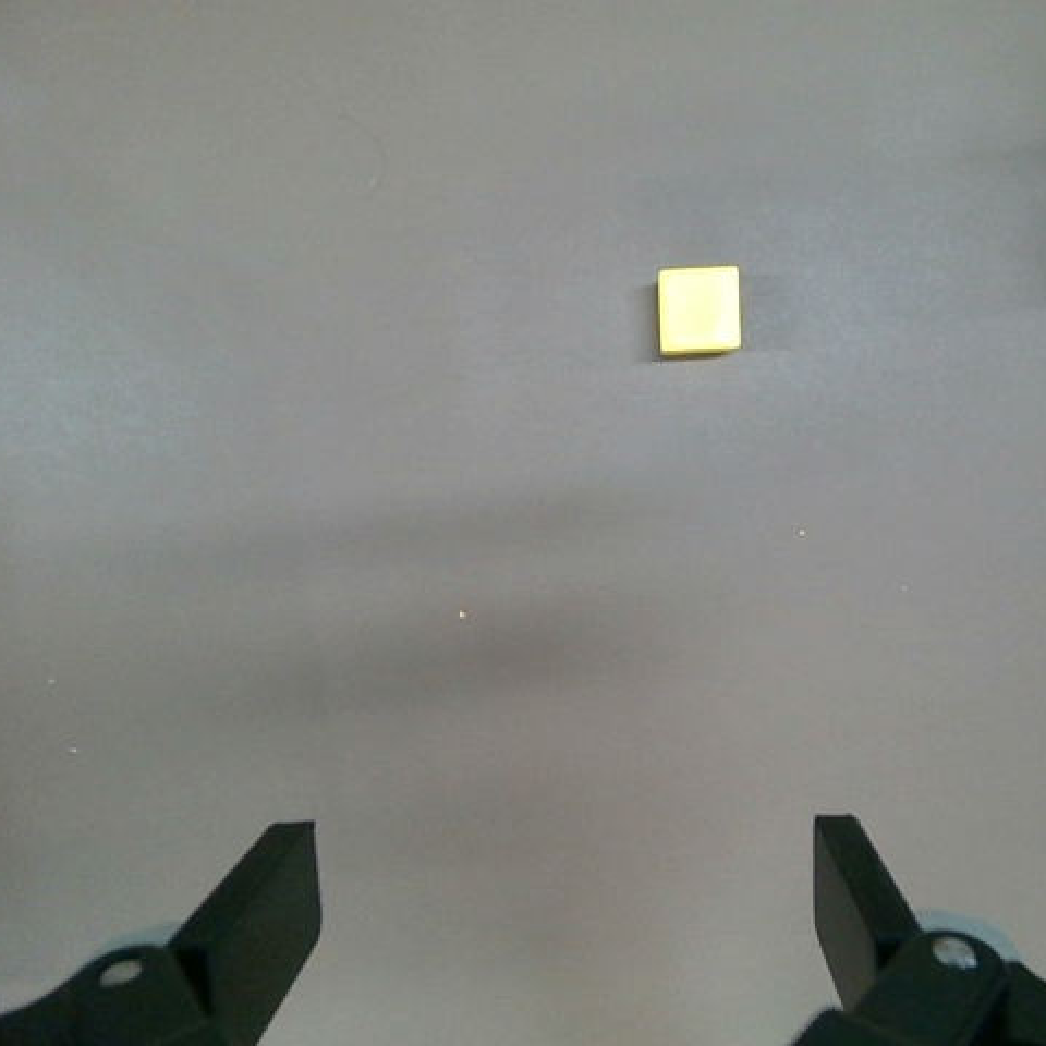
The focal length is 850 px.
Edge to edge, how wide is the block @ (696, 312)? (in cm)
5.1 cm.
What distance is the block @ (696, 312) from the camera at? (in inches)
20.1 in.
